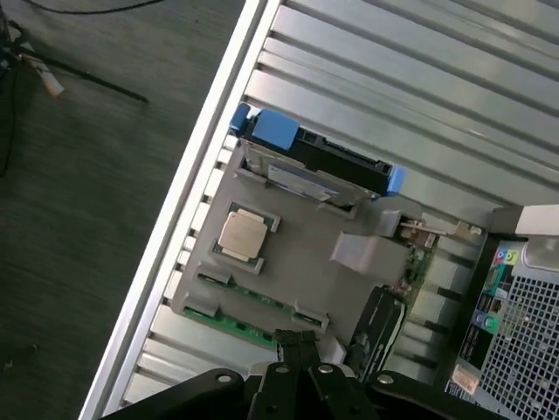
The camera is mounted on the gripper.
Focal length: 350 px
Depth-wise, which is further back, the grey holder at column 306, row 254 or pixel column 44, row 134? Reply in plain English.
Pixel column 44, row 134 is farther.
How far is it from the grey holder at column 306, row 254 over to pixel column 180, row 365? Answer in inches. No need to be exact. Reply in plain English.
Around 7 inches.
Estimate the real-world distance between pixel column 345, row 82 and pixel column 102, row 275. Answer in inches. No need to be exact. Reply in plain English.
44 inches or so.
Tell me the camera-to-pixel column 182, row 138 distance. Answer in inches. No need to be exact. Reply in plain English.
Close to 48 inches.
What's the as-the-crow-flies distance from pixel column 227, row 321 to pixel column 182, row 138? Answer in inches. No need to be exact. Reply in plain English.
Roughly 39 inches in a straight line.
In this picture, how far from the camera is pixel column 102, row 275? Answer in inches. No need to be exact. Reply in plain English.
Somewhere near 47 inches.
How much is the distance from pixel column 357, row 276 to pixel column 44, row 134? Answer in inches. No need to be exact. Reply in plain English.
It comes to 51 inches.
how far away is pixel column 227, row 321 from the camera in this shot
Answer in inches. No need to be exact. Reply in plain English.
About 14 inches from the camera.
